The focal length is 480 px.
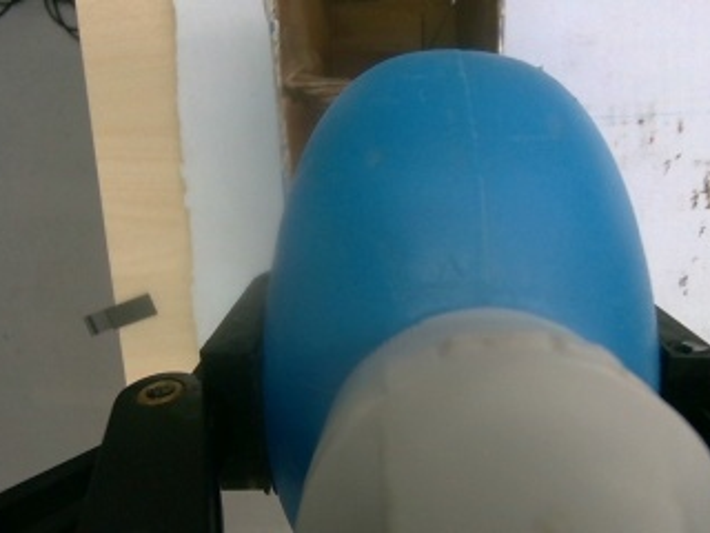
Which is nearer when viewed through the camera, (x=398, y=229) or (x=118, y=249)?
(x=398, y=229)

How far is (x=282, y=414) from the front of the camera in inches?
3.33

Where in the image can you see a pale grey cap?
(513, 443)

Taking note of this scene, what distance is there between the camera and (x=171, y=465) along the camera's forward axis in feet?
0.219

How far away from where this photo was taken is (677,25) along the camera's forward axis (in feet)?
1.163

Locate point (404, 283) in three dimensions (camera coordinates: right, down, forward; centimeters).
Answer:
(0.8, 0.3, 7.6)

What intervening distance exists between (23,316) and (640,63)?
1.323 metres

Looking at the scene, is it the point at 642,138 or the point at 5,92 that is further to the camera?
the point at 5,92

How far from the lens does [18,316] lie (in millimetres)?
1179

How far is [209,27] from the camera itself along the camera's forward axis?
39.4 centimetres

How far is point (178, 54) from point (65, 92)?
0.867 meters

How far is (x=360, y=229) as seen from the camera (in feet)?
0.265

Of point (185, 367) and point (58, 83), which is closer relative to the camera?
point (185, 367)

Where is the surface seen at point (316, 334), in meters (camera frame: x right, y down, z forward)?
(-0.006, 0.011, 0.081)

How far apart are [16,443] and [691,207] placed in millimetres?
1496

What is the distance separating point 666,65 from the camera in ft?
1.179

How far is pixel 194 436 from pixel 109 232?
423mm

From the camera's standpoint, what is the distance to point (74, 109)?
108.9 cm
